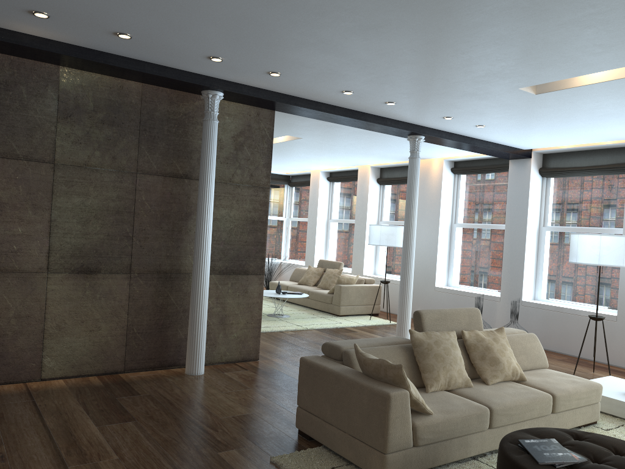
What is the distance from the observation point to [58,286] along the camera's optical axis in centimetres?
503

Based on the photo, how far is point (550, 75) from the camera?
15.1 feet

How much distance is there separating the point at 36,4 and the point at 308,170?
9879mm

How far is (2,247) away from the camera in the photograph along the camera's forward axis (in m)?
4.76

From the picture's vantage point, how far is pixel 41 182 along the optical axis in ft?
16.1

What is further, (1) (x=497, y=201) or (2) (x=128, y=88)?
(1) (x=497, y=201)

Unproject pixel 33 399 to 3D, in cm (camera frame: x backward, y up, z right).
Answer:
(-449, -137, -232)

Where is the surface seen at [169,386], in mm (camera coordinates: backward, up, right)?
(-5085, -1425, -1345)

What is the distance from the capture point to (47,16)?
13.1ft

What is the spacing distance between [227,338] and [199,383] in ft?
2.79

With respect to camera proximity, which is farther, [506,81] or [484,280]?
[484,280]

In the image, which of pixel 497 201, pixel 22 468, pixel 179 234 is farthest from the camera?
pixel 497 201

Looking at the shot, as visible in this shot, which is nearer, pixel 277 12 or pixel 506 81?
pixel 277 12

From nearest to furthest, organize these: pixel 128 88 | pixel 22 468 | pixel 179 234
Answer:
pixel 22 468 → pixel 128 88 → pixel 179 234

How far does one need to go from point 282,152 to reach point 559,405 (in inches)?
280

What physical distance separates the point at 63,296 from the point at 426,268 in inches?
265

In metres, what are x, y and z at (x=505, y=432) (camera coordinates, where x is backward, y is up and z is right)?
(-3.97, -1.45, 1.42)

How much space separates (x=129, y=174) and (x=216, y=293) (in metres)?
1.57

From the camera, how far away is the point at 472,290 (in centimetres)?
961

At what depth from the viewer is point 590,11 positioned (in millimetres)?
3315

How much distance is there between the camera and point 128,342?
5421mm

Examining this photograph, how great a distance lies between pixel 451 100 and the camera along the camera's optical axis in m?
5.65

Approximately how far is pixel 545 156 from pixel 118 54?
6.57 metres
